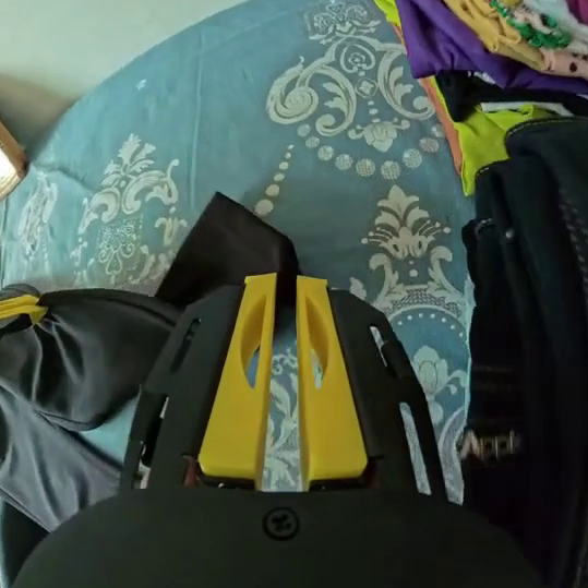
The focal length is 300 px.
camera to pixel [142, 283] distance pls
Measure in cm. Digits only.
37.6

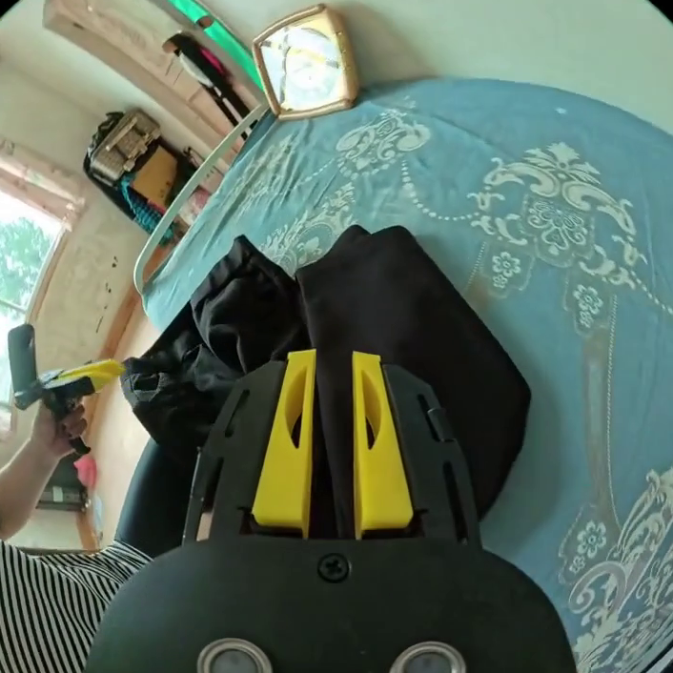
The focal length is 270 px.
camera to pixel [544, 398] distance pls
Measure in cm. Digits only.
23.1

